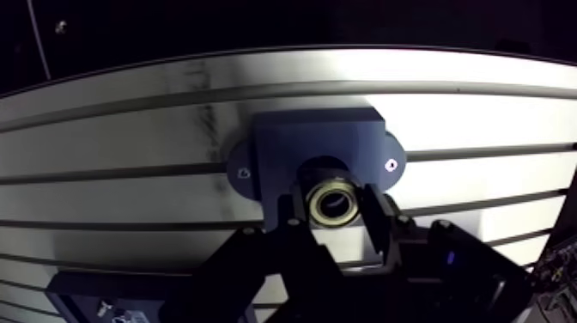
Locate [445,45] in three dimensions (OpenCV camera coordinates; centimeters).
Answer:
(10.9, -7.7, 18.2)

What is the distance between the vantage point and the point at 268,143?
0.186 m

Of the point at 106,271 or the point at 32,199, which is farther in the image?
the point at 106,271

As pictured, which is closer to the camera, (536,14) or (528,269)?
(536,14)

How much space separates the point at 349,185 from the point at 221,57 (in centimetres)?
10.4

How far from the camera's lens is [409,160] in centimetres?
22.0

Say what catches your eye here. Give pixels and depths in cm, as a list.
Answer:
- brass-coloured round metal bearing (333, 204): 18.1 cm

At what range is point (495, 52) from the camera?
0.594 ft

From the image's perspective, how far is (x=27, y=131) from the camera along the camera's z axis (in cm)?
20.5

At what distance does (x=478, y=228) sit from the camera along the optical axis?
24.9cm

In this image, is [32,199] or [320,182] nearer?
[320,182]

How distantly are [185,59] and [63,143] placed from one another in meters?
0.118

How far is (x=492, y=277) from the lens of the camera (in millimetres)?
97

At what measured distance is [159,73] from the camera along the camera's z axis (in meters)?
0.189

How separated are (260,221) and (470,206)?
0.578 ft

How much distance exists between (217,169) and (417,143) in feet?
0.456

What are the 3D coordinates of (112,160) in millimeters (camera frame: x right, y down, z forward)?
(-118, -3, 217)

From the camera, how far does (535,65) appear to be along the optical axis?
18.0 cm
